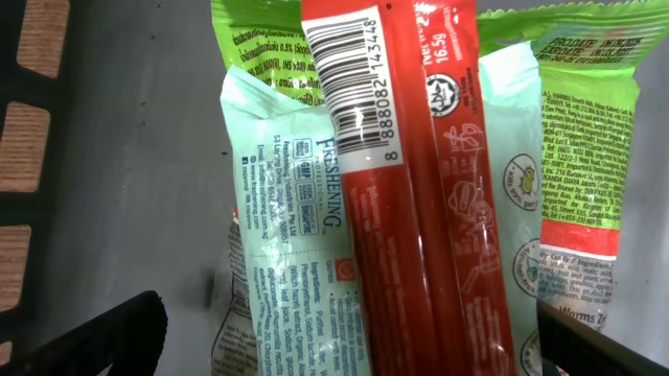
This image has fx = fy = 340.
> How far into the scene is the surface at (320, 130), counting from the camera? Tell me briefly.
Depth: 83 mm.
> How much more depth does the surface at (54, 182) have than the surface at (476, 265)? Tell me briefly.
Around 51 mm, I think.
> distance from camera to the surface at (190, 222)? Tell me briefly.
130 mm.
> So how far away from us is the surface at (641, 220) in this picture? Tell me briefly.
About 128 mm from the camera.
> More than 180 mm between the camera and the surface at (99, 146)? Yes or no?
No.
